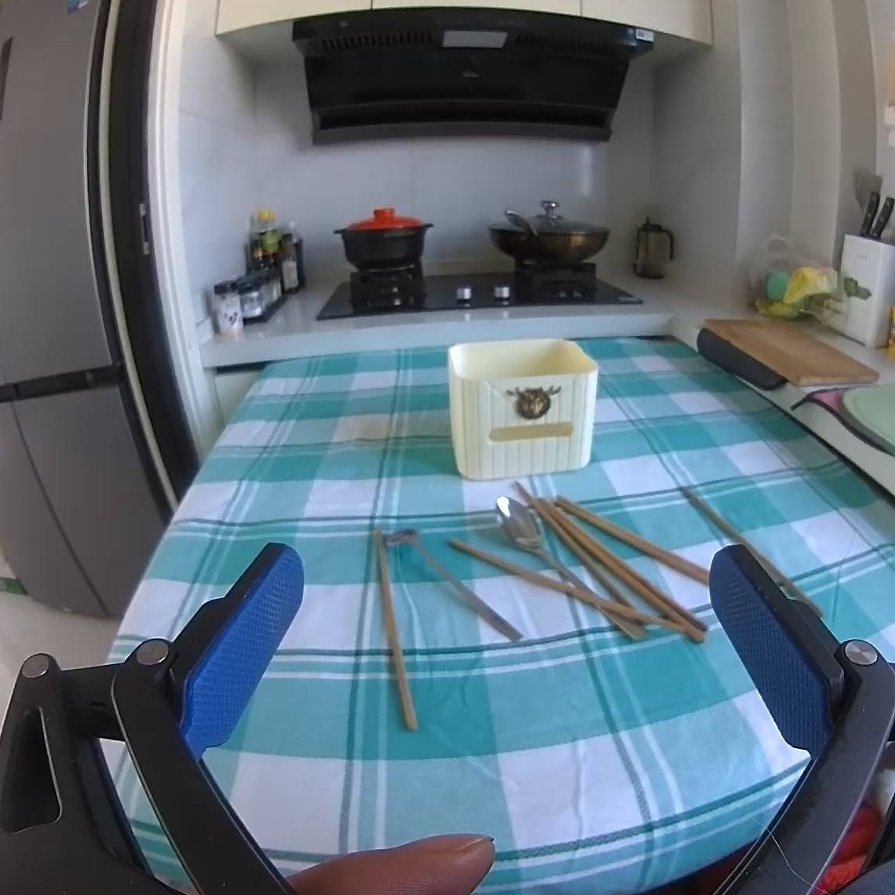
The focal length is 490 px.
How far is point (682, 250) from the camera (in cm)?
132.9
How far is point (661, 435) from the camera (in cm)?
65.2
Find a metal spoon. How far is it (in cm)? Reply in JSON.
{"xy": [405, 536], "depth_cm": 45.4}
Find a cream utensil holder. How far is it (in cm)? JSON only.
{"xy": [523, 398], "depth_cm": 51.7}
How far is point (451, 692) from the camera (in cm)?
30.4
